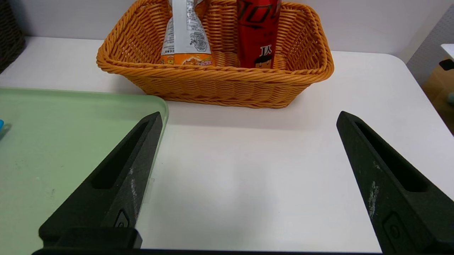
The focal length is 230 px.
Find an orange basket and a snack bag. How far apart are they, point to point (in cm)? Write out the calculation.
Orange basket: at (224, 84), depth ≈ 29.0 cm
Snack bag: at (259, 11), depth ≈ 27.8 cm
Offset across the image ≈ 9.6 cm
Depth offset = 29.0 - 27.8 = 1.2 cm
Distance = √(offset across the image² + depth offset²) = √(9.6² + 1.2²) = 9.7 cm
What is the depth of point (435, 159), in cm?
30.3
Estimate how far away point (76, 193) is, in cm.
7.4
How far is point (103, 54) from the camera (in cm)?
27.8
